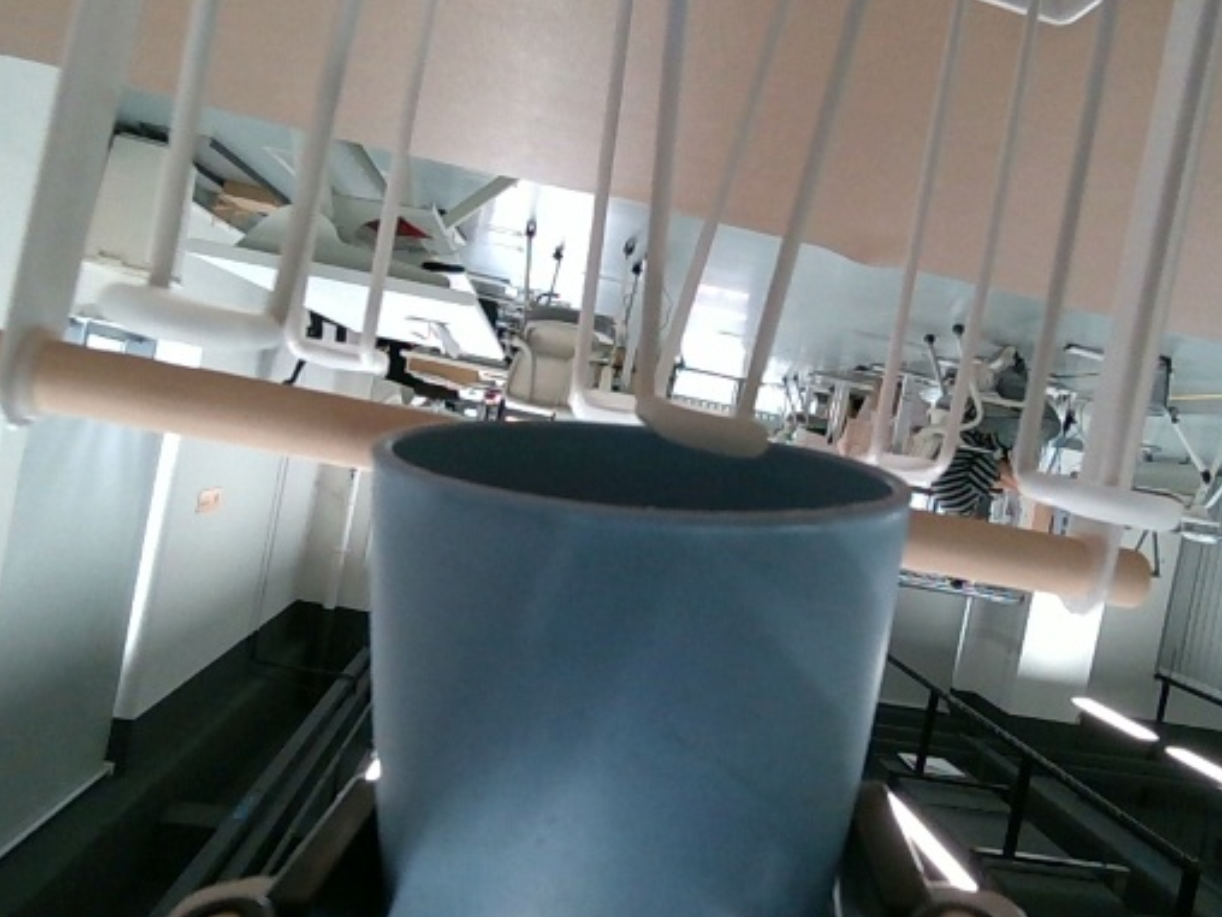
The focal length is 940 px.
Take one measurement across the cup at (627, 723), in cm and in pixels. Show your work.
Actual span ≈ 6.4 cm
Edge pixels: (374, 723), (871, 723)
Span in the image = 871 − 374 = 497 px
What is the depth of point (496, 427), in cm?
14.8
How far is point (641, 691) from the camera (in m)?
0.100
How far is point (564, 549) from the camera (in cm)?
9.6
